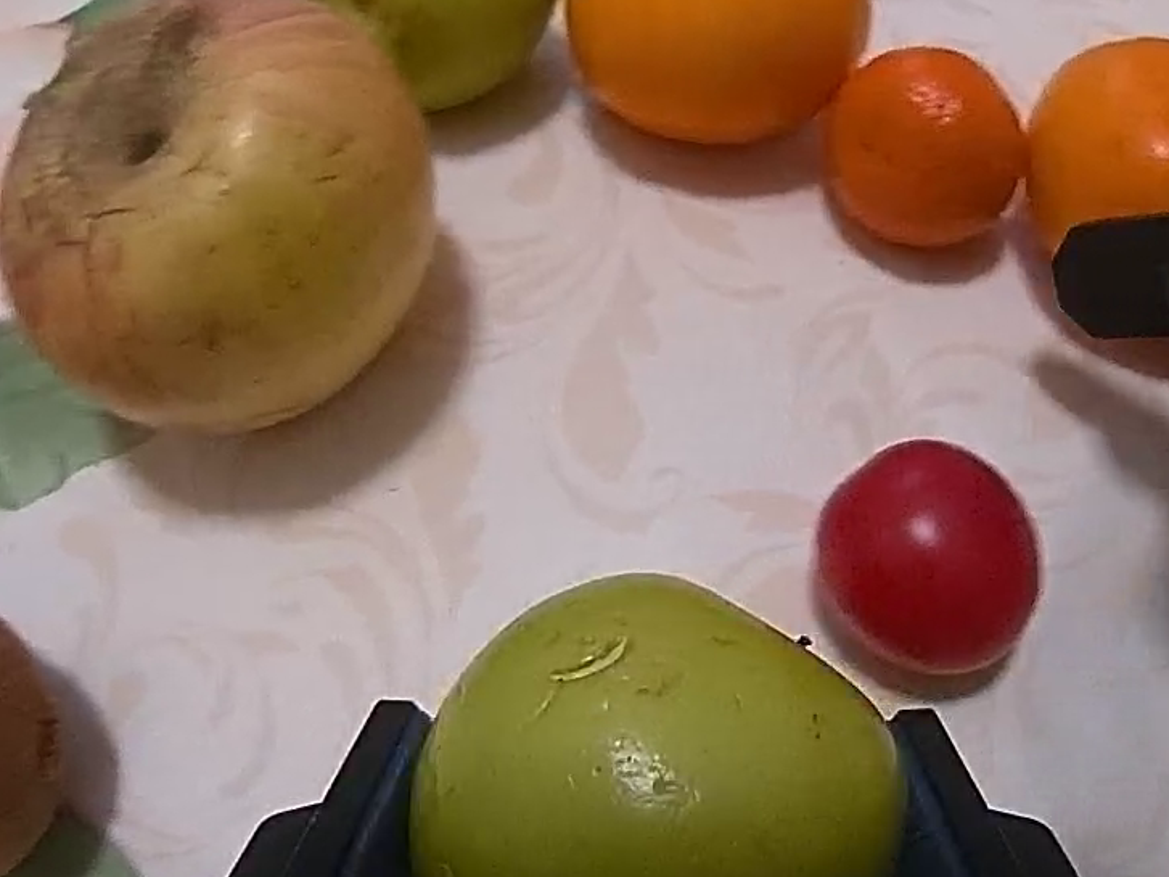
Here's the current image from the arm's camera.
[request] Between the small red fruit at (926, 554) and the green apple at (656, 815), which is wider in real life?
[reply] the green apple
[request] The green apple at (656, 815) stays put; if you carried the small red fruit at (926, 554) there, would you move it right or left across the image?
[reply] left
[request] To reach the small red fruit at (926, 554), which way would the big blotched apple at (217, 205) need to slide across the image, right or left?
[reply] right
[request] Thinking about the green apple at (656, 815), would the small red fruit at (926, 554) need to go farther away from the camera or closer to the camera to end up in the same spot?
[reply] closer
